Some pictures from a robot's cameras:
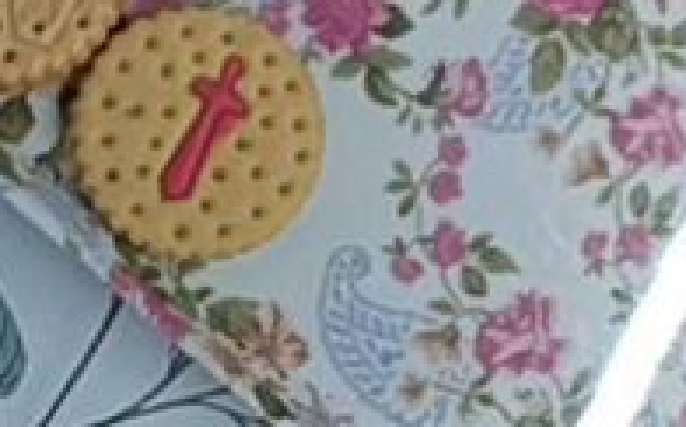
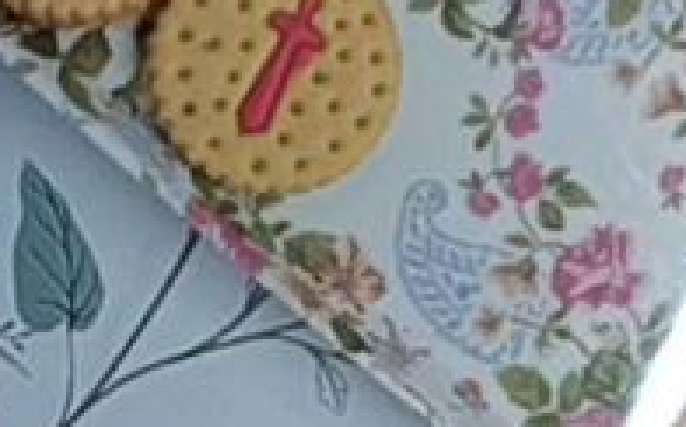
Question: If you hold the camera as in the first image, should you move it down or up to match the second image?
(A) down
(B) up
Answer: A

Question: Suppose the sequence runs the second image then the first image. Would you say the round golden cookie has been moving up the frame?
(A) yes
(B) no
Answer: B

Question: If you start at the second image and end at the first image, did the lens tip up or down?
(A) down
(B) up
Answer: B

